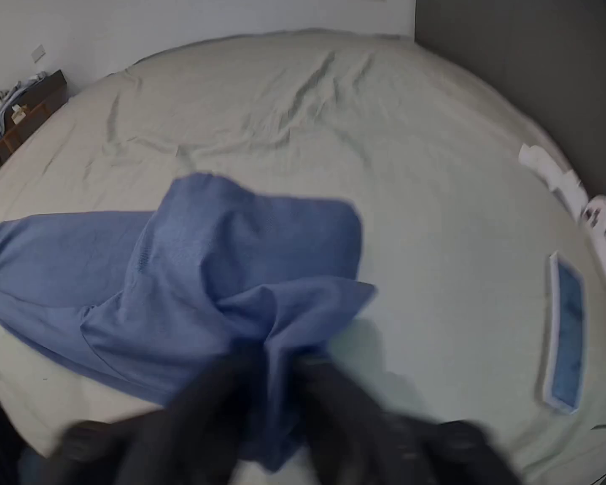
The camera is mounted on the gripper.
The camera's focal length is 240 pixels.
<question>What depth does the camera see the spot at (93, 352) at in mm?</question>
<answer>103 mm</answer>
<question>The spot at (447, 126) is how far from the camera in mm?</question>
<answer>301 mm</answer>
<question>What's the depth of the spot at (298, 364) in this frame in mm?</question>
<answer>88 mm</answer>
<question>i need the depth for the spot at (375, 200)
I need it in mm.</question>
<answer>214 mm</answer>
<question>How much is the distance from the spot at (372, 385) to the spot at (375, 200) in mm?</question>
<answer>154 mm</answer>
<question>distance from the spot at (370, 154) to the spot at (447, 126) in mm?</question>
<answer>174 mm</answer>
